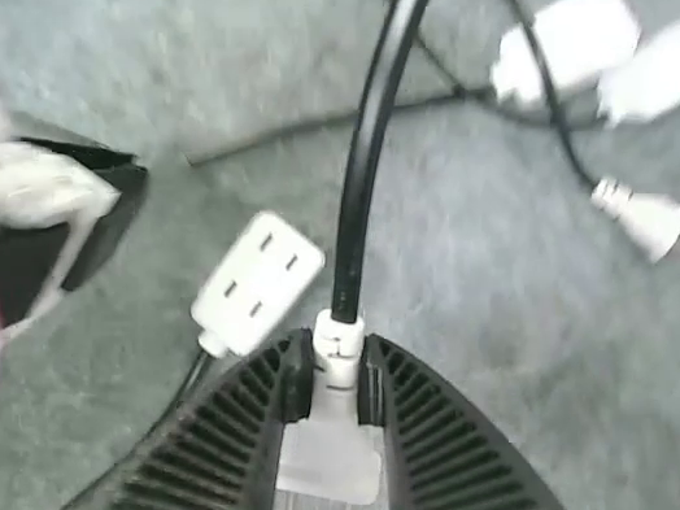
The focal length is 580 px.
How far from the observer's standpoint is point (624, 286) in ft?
0.817

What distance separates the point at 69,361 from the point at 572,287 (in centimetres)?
20.8

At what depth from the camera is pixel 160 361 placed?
23.7 cm

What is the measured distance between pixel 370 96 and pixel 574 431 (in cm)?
19.6

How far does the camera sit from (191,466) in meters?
0.088

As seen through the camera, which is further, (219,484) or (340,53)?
(340,53)

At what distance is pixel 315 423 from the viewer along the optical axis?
13.1 centimetres

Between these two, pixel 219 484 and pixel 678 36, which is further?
pixel 678 36

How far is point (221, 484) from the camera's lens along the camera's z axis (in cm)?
8.6

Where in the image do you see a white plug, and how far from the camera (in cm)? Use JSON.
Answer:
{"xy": [328, 444], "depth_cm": 13.4}

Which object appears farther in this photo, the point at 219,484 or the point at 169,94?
the point at 169,94

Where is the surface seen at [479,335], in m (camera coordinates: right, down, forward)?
(0.059, 0.034, 0.244)

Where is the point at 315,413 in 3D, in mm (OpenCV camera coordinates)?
(-5, 35, 129)

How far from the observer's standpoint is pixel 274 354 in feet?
0.384

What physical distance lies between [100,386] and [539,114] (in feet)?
0.704

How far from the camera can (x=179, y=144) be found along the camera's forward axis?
0.247 m

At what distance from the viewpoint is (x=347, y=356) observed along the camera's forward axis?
0.121m

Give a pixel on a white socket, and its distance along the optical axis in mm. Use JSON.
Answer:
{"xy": [256, 286], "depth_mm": 220}

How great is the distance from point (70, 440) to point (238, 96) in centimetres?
15.2
